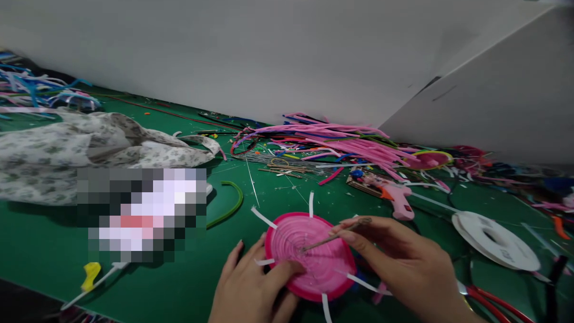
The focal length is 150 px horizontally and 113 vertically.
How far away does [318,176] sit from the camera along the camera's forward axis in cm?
39.1

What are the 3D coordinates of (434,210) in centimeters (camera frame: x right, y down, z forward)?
(32.0, 14.4, 39.4)

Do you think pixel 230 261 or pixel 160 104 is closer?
pixel 230 261

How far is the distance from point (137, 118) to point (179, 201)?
447 mm

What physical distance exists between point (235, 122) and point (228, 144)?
162mm

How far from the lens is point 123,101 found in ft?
1.450

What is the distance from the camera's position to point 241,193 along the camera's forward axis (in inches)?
11.60

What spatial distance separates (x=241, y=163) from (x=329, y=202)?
23.1 centimetres

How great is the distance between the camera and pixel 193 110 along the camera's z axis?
1.700ft

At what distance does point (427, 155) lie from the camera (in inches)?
20.13

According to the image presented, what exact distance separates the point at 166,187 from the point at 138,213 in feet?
0.183

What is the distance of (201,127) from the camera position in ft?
1.445

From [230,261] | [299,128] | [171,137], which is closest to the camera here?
[230,261]

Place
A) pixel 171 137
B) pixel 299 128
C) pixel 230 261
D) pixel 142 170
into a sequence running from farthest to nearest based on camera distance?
pixel 299 128, pixel 171 137, pixel 142 170, pixel 230 261

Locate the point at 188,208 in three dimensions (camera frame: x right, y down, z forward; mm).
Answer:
(-169, 107, 231)

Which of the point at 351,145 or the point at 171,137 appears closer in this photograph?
the point at 171,137

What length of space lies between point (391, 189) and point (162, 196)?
1.451 feet

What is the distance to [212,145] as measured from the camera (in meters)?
0.336

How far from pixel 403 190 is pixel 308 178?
19.9 centimetres

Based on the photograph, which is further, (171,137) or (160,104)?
(160,104)

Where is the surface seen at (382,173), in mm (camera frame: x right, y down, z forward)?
(262, 43, 471)

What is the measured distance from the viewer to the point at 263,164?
1.229 ft

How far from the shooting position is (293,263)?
178 mm
